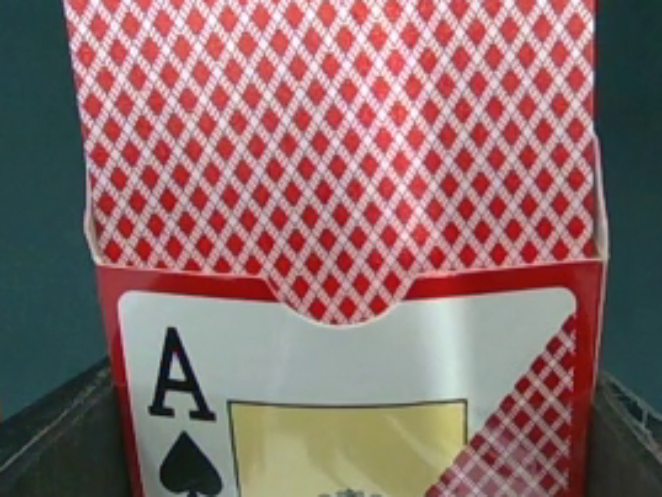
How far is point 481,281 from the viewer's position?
0.395ft

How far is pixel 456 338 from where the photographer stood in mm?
121

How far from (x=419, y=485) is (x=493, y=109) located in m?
0.051

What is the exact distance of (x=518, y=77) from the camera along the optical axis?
114 millimetres

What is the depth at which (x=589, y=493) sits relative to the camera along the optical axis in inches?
3.67

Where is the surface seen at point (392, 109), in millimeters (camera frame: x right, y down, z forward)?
(8, -17, 117)

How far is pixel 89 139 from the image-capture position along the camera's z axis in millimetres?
122

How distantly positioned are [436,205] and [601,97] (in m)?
0.125

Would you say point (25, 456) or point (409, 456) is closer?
point (25, 456)

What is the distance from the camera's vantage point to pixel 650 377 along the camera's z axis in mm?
251

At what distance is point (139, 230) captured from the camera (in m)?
0.124

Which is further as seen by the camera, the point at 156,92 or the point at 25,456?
the point at 156,92

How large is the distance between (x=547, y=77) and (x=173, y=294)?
53 millimetres

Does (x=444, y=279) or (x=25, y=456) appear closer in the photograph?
(x=25, y=456)

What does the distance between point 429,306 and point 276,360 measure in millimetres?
21

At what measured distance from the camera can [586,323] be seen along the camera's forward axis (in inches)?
4.79

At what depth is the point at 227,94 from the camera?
11.9cm

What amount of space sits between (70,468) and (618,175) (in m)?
0.171

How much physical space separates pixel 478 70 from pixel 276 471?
59 millimetres

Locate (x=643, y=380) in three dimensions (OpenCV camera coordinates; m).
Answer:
(0.083, 0.035, 0.252)

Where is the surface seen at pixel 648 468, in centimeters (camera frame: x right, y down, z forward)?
(3.3, 2.3, 9.8)
